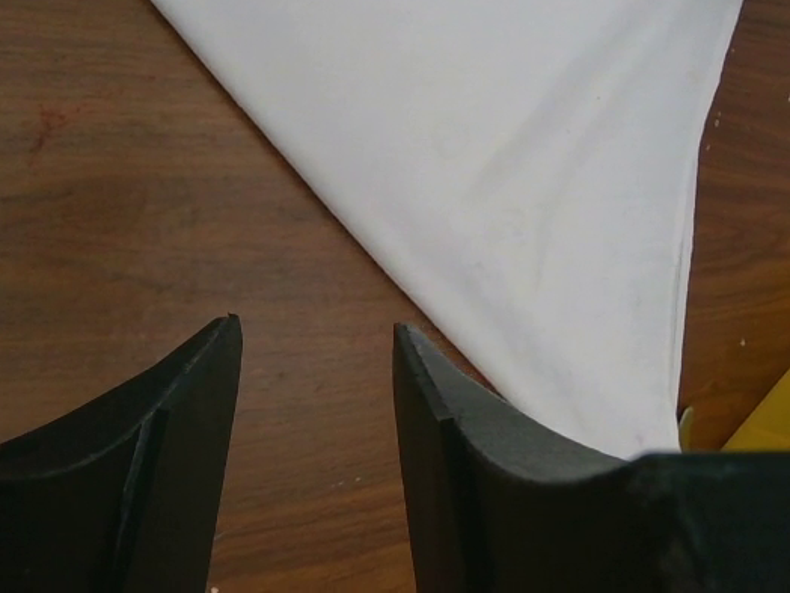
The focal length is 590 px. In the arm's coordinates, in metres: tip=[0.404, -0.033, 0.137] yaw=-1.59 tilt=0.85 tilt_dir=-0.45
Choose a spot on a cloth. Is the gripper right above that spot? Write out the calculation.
Cloth: at (480, 53)
Going straight down, the gripper lands at: (203, 267)
Error right in the image ≈ 0.147 m
Error up in the image ≈ 0.107 m
Image right, in the arm's axes = (cos(yaw), sin(yaw)) = (cos(-1.59), sin(-1.59)) = (-0.019, -1.000)
Image up, in the arm's axes = (-sin(yaw), cos(yaw)) = (1.000, -0.019)
Move = error right · image right + error up · image up = 0.147 · (-0.019, -1.000) + 0.107 · (1.000, -0.019) = (0.104, -0.149) m
Goal = tip + move = (0.404, -0.033) + (0.104, -0.149) = (0.508, -0.182) m
Distance to move = √(0.104² + (-0.149)²) = 0.182 m
Lined up (within 0.02 m)? 0.182 ≥ 0.02, so no
